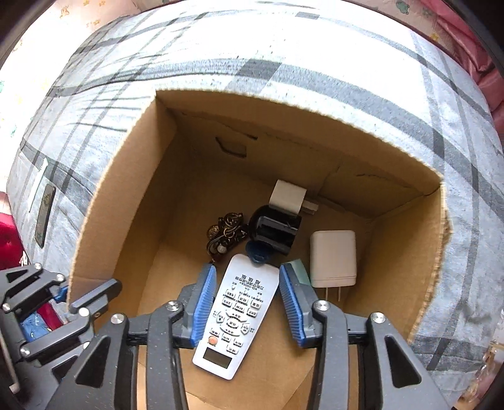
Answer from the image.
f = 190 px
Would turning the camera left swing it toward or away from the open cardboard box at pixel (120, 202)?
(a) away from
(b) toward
b
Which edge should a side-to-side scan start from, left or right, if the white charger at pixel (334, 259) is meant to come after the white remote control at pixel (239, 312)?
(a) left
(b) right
a
